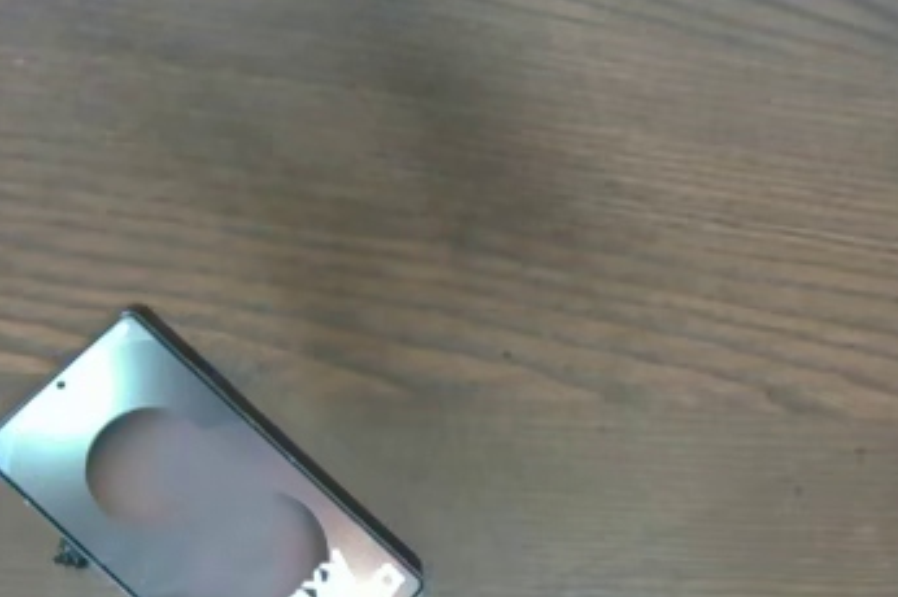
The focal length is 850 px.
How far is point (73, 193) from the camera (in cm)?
35.6
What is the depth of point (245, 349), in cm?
35.6
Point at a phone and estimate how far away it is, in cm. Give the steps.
Pixel: (138, 452)
Edges: (132, 596), (282, 434)
Size in the image = sqrt((282 - 132)^2 + (596 - 434)^2) = 221 px
Actual size: about 8.2 cm
Distance = focal length * actual size / size in the image = 850 * 8.2 / 221 = 31.5 cm
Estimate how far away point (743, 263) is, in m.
0.412
